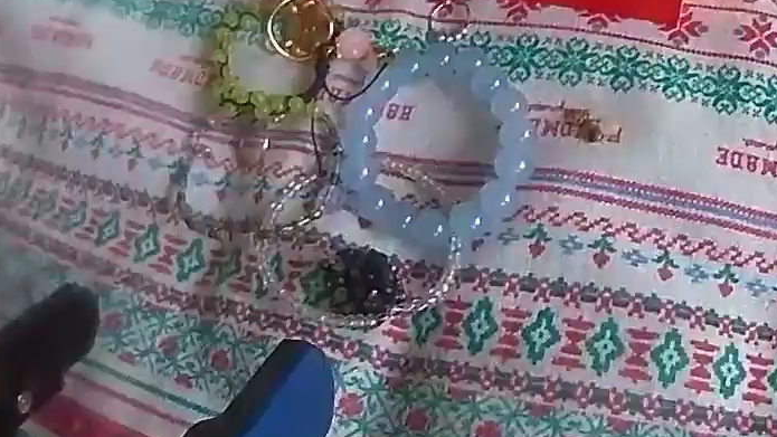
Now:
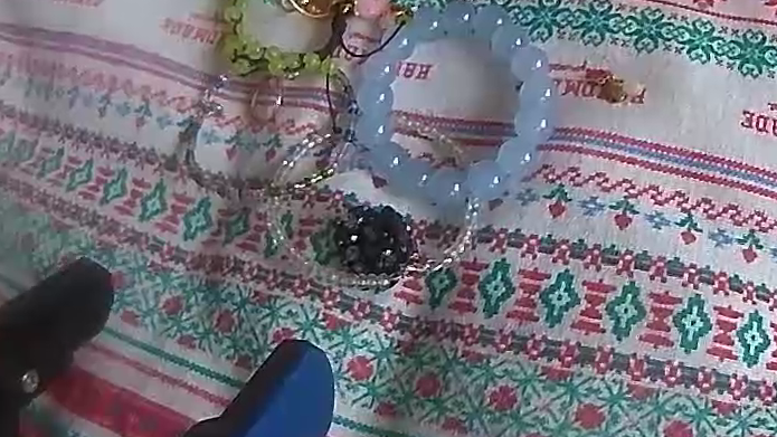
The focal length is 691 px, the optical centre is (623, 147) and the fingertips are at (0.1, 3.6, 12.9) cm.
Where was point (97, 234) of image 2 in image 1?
[94, 275]
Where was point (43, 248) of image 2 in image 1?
[41, 288]
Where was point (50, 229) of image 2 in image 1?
[49, 270]
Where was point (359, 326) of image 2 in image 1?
[349, 364]
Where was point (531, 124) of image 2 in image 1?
[510, 165]
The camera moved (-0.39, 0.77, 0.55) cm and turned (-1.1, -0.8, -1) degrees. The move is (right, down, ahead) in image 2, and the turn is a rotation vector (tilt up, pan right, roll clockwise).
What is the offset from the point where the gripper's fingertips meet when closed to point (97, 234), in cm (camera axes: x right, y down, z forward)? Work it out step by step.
In image 1: (94, 275)
Lens distortion: too large to triangulate
Estimated depth: about 17.5 cm
Right of the camera: about -17.1 cm
Down from the camera: about 2.8 cm
From the fingertips = (right, down, depth) - fingertips = (-17.1, 2.8, 17.5) - (0.1, 3.6, 12.9) = (-17.2, -0.8, 4.6) cm
Between the fingers? no
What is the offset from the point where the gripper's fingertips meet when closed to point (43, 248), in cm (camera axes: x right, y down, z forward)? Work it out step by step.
In image 1: (41, 288)
Lens distortion: too large to triangulate
Estimated depth: about 16.6 cm
Right of the camera: about -19.2 cm
Down from the camera: about 3.3 cm
From the fingertips = (right, down, depth) - fingertips = (-19.2, 3.3, 16.6) - (0.1, 3.6, 12.9) = (-19.3, -0.3, 3.7) cm
Between the fingers? no
